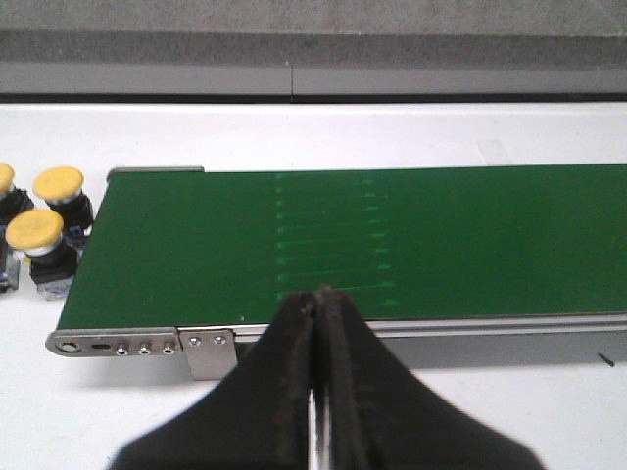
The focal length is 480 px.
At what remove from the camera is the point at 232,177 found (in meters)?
0.402

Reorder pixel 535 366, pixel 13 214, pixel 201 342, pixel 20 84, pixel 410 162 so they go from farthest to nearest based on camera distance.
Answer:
pixel 20 84, pixel 410 162, pixel 13 214, pixel 535 366, pixel 201 342

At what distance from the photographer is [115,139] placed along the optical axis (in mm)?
539

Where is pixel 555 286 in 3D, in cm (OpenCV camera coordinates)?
(16.7, 5.1, 33.5)

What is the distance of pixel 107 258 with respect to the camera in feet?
1.117

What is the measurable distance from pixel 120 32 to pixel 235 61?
0.125 m

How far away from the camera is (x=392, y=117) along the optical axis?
585 mm

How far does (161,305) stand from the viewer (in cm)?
31.5

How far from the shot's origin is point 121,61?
550mm

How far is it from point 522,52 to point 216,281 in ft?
1.456

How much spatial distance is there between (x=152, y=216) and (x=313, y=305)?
287 millimetres

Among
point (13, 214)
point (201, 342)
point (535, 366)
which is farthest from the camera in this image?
point (13, 214)

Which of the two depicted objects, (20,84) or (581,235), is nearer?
(581,235)

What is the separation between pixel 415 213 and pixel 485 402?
0.146 meters

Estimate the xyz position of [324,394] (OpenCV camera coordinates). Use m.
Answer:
(0.002, 0.038, 0.100)

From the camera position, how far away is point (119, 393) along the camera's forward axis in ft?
1.130

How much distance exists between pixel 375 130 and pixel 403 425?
52.1 centimetres

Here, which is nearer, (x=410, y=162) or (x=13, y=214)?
(x=13, y=214)

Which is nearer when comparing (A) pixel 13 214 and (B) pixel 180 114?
(A) pixel 13 214

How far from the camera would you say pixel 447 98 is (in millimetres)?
610

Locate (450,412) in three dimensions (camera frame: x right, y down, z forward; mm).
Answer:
(19, 28, 68)

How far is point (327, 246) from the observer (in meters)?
0.355

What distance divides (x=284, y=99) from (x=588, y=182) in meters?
0.350
